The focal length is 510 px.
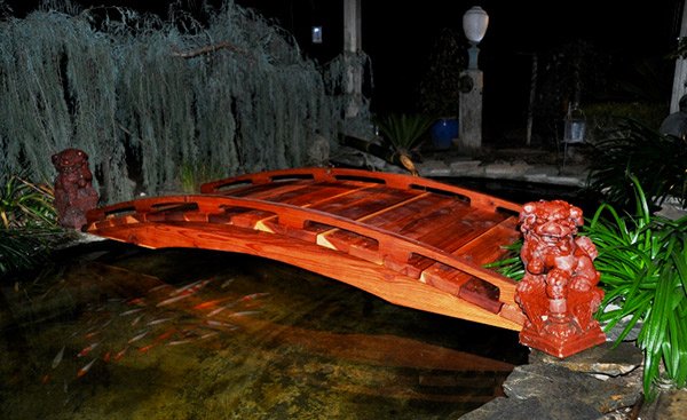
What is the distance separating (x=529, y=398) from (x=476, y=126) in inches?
331

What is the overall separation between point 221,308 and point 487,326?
2.01 metres

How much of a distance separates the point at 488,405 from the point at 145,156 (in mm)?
5016

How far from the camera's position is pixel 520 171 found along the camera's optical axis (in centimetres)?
854

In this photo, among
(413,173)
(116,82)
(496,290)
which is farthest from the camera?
(413,173)

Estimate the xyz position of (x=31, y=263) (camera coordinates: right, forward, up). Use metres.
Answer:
(-2.93, 4.83, -0.51)

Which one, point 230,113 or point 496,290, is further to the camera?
point 230,113

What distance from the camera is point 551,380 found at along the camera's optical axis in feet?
8.85

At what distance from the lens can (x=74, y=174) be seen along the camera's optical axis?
5262 mm

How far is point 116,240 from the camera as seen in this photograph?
5.48m

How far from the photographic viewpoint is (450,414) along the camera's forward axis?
105 inches

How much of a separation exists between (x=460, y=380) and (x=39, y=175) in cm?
497

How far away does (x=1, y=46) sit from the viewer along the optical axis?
5082 mm

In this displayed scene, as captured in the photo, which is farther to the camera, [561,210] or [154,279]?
[154,279]

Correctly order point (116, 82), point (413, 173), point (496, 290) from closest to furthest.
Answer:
point (496, 290) < point (116, 82) < point (413, 173)

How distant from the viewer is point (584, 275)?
9.34 feet

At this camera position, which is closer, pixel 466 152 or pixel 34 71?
pixel 34 71

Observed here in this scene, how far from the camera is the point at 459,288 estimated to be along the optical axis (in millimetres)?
3305

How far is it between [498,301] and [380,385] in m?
0.91

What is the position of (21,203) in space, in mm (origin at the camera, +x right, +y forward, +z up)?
(-3399, 5422, 72)

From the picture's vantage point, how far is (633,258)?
132 inches

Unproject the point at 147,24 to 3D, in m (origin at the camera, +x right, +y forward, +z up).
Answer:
(-2.48, 6.48, 2.34)

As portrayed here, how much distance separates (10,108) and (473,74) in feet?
26.0
